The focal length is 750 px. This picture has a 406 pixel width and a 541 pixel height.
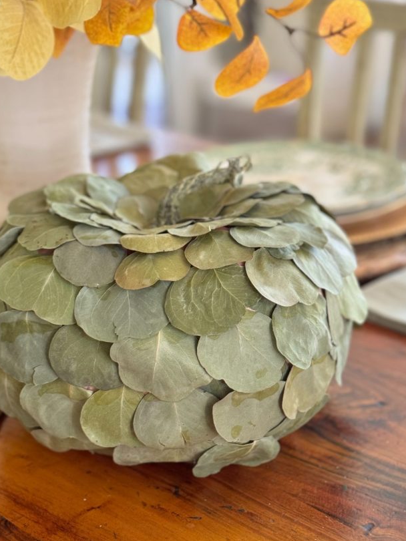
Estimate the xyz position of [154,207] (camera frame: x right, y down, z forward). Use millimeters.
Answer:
(-40, -53, 622)

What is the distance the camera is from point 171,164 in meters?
0.66

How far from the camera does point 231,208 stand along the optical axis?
58 centimetres

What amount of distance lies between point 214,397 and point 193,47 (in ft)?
0.90

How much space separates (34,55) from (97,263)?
17 cm

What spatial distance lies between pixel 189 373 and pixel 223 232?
10 cm

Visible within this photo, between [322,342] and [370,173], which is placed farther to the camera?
[370,173]

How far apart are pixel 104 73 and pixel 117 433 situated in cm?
251

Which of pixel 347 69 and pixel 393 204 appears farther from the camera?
pixel 347 69

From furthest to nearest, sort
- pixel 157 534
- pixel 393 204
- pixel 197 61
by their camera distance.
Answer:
pixel 197 61 → pixel 393 204 → pixel 157 534

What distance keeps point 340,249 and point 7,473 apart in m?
0.31

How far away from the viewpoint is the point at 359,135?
154cm

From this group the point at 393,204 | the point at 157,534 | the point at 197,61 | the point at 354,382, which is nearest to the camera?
the point at 157,534

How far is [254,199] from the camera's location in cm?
58

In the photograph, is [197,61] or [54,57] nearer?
[54,57]

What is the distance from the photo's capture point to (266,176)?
1059mm

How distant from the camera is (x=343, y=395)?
657mm

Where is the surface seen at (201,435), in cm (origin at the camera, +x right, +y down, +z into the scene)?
(0, 11, 50)

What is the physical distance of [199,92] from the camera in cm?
347

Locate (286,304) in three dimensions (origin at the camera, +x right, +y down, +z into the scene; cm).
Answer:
(6, 2, 50)

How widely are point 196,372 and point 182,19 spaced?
28 cm

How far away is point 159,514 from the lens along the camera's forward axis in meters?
0.53

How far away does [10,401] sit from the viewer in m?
0.54
